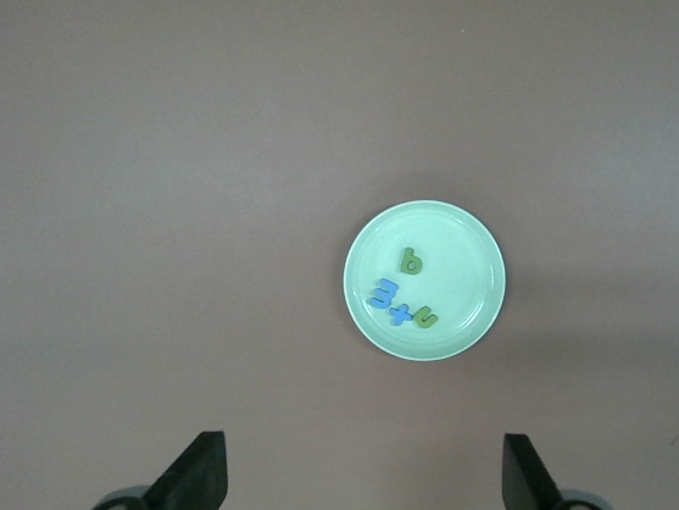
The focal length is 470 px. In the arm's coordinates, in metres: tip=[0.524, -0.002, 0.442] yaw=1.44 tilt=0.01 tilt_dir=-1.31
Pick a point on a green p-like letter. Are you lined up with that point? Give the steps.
Green p-like letter: at (410, 264)
Going straight down, the gripper lands at: (390, 299)
Error right in the picture: about 0.026 m
Error up in the picture: about 0.044 m
Picture right, in the arm's axes = (cos(yaw), sin(yaw)) = (cos(1.44), sin(1.44)) = (0.130, 0.991)
Picture up, in the arm's axes = (-sin(yaw), cos(yaw)) = (-0.991, 0.130)
Move = error right * picture right + error up * picture up = 0.026 * (0.130, 0.991) + 0.044 * (-0.991, 0.130) = (-0.040, 0.031) m
New position = tip + move = (0.524, -0.002) + (-0.040, 0.031) = (0.484, 0.029) m
Distance to move = sqrt((-0.040)^2 + 0.031^2) = 0.051 m
Lined up (within 0.02 m)? 0.051 >= 0.02, so no
